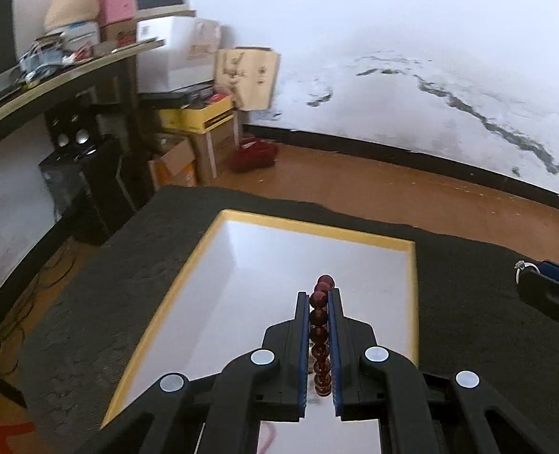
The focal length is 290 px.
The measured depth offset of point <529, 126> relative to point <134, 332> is 71.2 cm.
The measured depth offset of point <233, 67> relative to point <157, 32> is 42.2 cm.
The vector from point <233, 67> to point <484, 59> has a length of 129.5 cm.
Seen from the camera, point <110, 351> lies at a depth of 32.2 cm.
